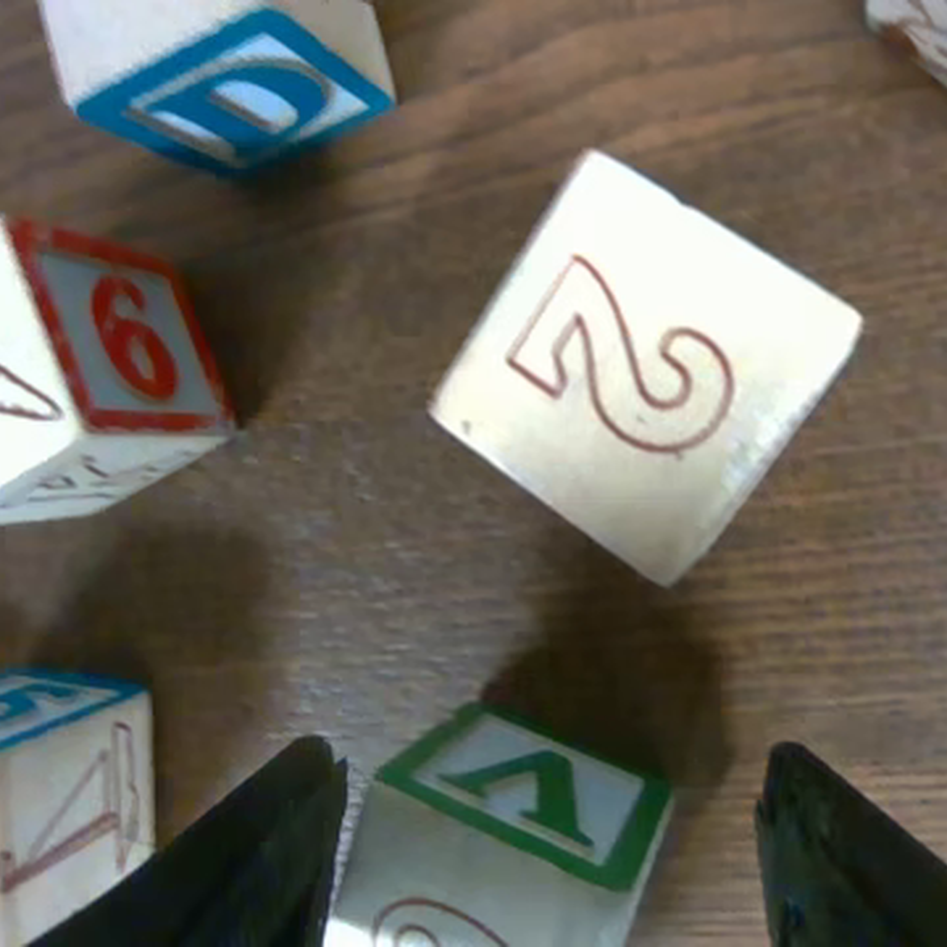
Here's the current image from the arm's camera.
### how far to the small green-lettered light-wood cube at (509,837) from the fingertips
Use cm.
0.9

